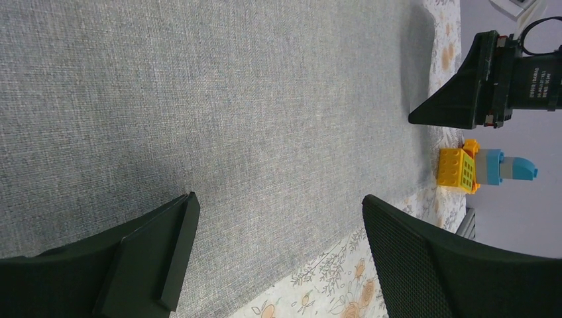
Using depth, how far is the cloth at (232,99) from the spot at (337,138)? Measure in centimetres.
11.7 cm
Depth of the spot at (107,16) from the viewer? Measure in centimetres.
The camera is 12.5 cm from the spot at (107,16).
In this picture, how far from the camera is the cloth at (232,99)? Measure in centimetres.
17.4 cm from the camera.
